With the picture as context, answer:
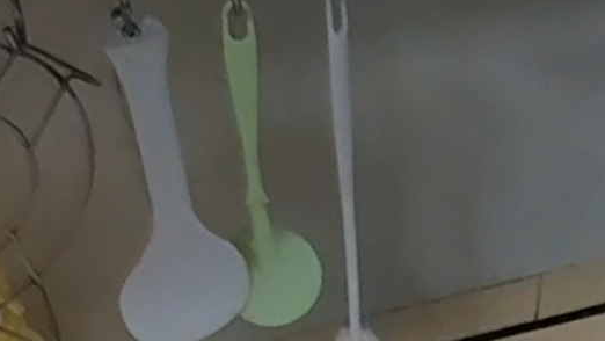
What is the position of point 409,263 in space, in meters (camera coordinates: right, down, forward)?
(0.088, 0.077, 0.723)

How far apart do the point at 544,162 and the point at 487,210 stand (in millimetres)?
60

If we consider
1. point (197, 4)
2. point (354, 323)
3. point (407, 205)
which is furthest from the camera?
point (407, 205)

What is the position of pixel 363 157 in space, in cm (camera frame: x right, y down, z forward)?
(4.6, -1.0, 65.8)

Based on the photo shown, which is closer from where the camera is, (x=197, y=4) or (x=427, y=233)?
(x=197, y=4)

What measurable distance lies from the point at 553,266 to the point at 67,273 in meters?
0.419

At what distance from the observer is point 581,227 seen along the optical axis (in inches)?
30.49

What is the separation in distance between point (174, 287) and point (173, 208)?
5.9 cm

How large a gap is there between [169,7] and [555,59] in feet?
1.179

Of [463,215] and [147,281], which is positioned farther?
[463,215]

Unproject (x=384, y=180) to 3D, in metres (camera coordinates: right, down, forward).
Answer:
(0.063, 0.008, 0.678)

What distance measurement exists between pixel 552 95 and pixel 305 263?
0.301 m

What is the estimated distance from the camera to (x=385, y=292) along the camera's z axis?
0.734 metres

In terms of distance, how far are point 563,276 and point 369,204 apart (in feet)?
0.698

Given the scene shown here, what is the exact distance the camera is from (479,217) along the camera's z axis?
73.3 centimetres

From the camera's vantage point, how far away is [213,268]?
1.497 ft

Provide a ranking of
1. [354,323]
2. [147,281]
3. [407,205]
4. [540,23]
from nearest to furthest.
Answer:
1. [147,281]
2. [354,323]
3. [540,23]
4. [407,205]

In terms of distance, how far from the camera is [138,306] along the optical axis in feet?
1.503

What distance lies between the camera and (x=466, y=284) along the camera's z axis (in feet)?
2.474

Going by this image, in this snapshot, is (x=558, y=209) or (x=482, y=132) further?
(x=558, y=209)

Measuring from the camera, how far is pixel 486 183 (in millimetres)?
714

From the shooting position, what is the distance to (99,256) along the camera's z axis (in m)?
0.597

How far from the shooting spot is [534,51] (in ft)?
2.114
